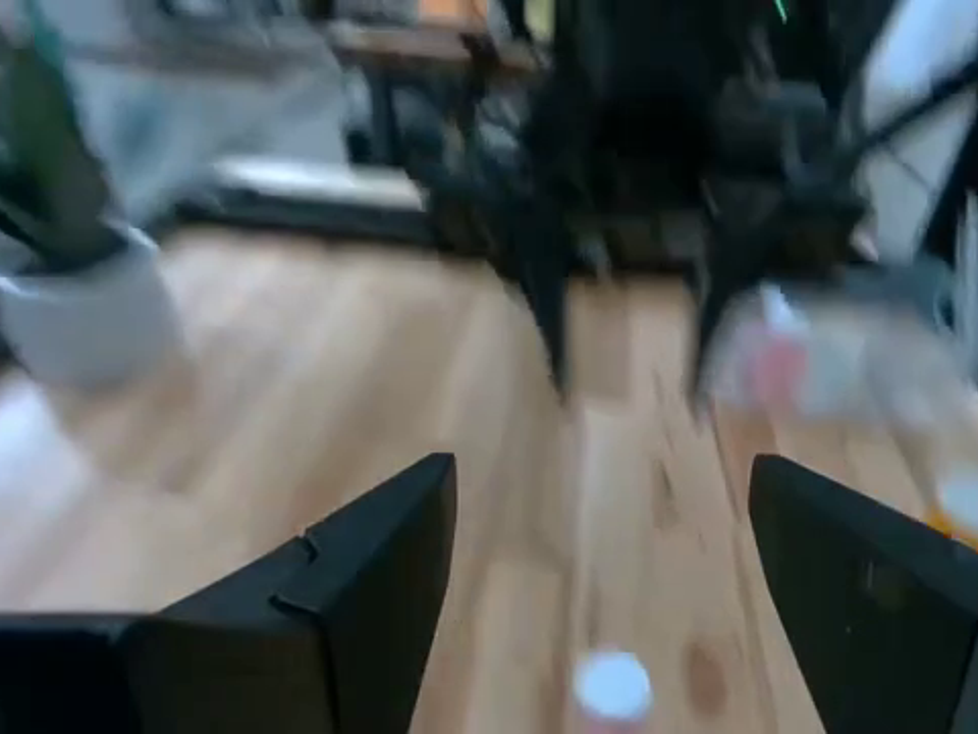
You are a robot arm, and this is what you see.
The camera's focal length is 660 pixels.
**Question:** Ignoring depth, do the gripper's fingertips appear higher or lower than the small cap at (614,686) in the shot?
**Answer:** In the shot, the gripper's fingertips appear higher than the small cap at (614,686).

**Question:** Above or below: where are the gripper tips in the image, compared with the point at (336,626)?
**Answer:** In the image, the gripper tips are above the point at (336,626).

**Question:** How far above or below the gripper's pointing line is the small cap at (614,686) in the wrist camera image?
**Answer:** 19.2 centimetres down in the wrist view.

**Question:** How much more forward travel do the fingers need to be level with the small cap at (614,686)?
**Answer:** 14.7 centimetres more.

